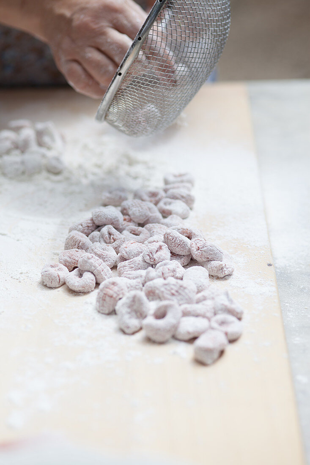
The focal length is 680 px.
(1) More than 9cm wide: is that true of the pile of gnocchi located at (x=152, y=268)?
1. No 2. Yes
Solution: 2
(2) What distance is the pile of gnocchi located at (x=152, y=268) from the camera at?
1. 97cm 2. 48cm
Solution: 2
